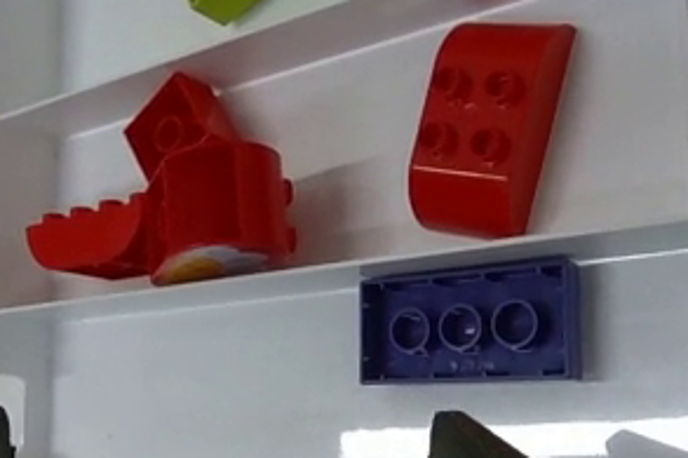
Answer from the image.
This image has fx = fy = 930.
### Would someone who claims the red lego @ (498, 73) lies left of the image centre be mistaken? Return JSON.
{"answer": "yes"}

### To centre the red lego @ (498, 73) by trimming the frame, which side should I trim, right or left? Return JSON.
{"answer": "left"}

